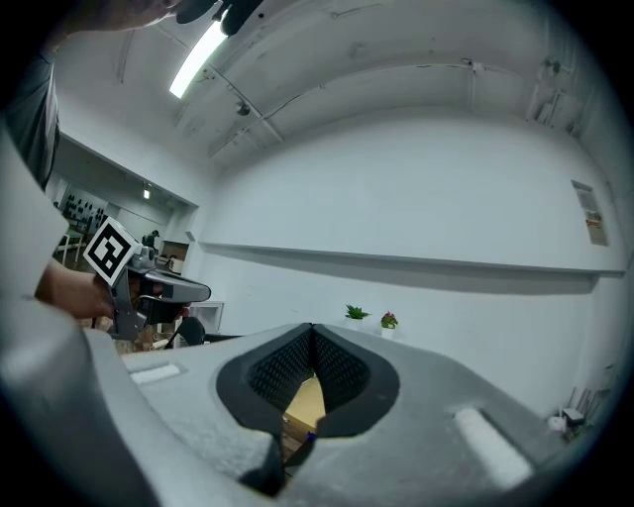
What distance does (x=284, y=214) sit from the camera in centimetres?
137.5

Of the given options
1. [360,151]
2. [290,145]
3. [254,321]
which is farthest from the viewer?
[290,145]

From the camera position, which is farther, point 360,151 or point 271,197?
point 271,197

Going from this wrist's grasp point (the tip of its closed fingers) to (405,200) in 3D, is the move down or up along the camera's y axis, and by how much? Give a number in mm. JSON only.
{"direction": "up", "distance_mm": 395}

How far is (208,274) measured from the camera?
2.099 metres

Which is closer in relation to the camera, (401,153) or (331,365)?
(331,365)

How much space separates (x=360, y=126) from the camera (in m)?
1.292

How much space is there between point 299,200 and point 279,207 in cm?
23.6

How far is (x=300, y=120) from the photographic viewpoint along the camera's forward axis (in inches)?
63.16

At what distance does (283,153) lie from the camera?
1765mm

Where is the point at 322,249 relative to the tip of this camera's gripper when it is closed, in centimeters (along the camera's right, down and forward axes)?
(5.0, -7.3, 96.8)

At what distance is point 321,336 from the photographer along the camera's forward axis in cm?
9.4

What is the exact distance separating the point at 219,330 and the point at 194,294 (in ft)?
6.695

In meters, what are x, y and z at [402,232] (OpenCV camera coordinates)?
(0.530, -0.121, 0.844)

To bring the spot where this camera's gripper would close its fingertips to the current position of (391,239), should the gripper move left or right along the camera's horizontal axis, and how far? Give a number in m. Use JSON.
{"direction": "right", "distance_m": 0.471}

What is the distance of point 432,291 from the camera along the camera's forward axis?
0.798 metres

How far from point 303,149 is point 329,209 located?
40.76 inches

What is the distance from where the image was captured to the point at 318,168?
1.352 m

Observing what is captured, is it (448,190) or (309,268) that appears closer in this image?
(448,190)

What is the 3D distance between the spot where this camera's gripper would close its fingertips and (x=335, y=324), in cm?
105.2

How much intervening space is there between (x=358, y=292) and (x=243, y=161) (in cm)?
294.4

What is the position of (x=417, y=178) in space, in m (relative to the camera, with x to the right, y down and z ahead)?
(0.712, -0.516, 0.879)

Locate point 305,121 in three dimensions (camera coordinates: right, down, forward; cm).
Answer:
(-14.3, -172.7, 161.0)

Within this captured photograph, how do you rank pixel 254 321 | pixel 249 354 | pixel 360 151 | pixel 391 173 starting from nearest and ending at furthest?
pixel 249 354, pixel 391 173, pixel 360 151, pixel 254 321

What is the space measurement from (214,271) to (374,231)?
2.263 metres

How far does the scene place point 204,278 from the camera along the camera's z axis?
2.141m

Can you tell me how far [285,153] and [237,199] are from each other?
3.097ft
